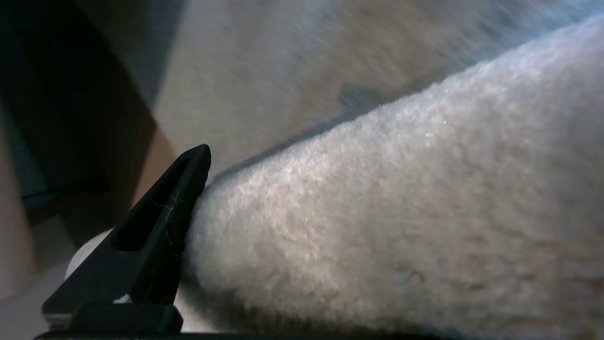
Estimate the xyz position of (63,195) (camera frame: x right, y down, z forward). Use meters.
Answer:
(-0.386, 0.041, 0.496)

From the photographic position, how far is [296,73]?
8.09 inches

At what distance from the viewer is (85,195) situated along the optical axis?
52.3cm

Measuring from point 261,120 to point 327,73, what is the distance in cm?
7.6

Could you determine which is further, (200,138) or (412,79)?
(200,138)

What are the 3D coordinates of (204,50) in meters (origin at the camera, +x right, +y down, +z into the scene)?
(-0.085, -0.104, 0.268)

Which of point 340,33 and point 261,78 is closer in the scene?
point 340,33

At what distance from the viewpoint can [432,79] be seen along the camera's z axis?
148 mm

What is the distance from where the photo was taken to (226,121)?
0.909 feet

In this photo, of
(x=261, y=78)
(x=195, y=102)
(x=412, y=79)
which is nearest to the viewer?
(x=412, y=79)

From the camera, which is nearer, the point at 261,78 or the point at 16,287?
the point at 261,78

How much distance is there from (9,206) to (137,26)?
23.0 cm

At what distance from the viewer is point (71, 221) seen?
23.82 inches

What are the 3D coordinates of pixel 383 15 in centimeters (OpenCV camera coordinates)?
(4.1, -7.8, 15.6)

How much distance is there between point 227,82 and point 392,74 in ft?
0.491

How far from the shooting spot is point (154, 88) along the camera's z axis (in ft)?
1.135

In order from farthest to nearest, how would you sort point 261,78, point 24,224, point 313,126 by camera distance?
point 24,224 > point 261,78 > point 313,126

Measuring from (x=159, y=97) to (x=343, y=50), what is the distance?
24.7cm

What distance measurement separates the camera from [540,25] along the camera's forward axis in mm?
116

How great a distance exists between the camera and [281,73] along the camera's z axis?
215 mm

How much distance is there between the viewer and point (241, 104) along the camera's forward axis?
256 mm

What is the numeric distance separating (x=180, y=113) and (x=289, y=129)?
0.523ft

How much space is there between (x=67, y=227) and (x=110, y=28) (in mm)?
439
